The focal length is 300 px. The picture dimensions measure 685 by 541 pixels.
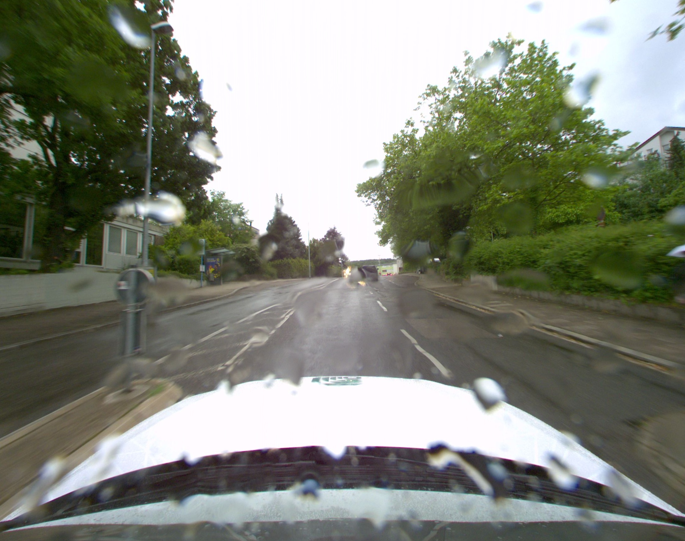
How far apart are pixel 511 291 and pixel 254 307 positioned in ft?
34.3

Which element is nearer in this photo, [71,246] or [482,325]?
[482,325]

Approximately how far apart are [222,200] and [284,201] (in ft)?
44.8

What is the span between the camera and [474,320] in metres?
8.38

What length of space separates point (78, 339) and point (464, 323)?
9040 millimetres

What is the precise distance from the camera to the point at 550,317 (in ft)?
26.1

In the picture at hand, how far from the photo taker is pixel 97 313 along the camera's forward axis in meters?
9.65

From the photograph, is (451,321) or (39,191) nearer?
(451,321)

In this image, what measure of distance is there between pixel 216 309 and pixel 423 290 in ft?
37.1

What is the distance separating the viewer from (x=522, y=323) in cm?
797

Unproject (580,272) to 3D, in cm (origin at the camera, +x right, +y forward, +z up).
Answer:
(713, 943, -6)

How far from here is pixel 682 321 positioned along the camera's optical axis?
580 cm

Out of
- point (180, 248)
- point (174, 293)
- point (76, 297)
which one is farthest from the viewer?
point (180, 248)

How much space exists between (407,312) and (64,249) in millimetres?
13617

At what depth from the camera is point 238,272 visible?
110ft

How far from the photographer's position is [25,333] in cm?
679

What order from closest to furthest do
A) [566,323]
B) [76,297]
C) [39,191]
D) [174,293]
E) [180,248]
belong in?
[566,323], [76,297], [39,191], [174,293], [180,248]

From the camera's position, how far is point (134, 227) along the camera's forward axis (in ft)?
72.3

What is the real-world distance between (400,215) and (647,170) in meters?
54.4

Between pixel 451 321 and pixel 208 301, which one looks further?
pixel 208 301

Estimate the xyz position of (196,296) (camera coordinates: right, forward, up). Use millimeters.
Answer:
(-7580, 15578, -1312)

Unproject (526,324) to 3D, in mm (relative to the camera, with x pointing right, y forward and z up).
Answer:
(4548, 7778, -1316)

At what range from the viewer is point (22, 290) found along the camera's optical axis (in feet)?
31.0
